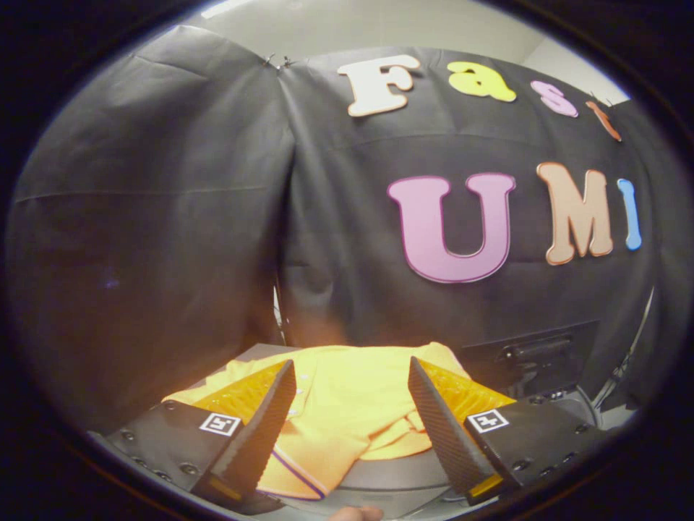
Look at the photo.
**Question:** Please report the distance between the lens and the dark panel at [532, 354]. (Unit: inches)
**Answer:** Approx. 12.5 in

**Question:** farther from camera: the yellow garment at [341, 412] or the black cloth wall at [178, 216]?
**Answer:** The black cloth wall

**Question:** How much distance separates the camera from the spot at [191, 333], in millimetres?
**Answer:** Approx. 486 mm

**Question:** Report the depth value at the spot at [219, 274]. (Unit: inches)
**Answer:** Approx. 21.8 in

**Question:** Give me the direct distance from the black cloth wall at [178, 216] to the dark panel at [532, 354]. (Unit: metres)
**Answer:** Approx. 0.848 m

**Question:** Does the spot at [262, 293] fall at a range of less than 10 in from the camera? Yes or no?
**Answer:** No

